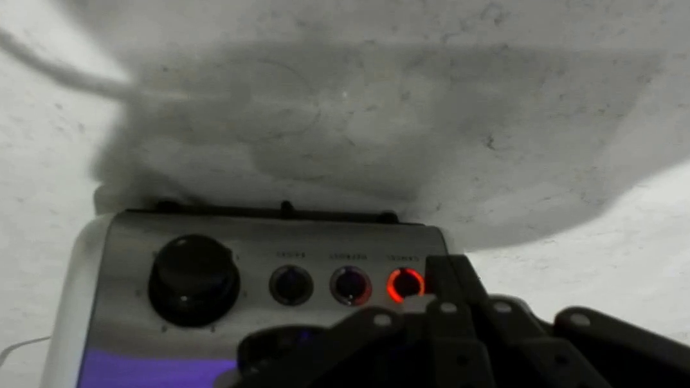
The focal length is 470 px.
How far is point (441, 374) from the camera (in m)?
0.09
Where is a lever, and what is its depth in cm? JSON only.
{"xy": [276, 344], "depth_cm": 15.6}
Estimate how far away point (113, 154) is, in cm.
18.2
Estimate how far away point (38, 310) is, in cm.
30.6
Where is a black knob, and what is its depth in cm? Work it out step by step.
Location: (193, 280)
Endpoints: (194, 234), (194, 327)
Size in the image = 327 - 234 = 93 px
Actual size ≈ 3.2 cm
Distance from the camera = focal length × actual size / size in the image = 470 × 3.2 / 93 = 16.2 cm
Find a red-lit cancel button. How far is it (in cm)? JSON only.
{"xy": [405, 284], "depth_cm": 19.1}
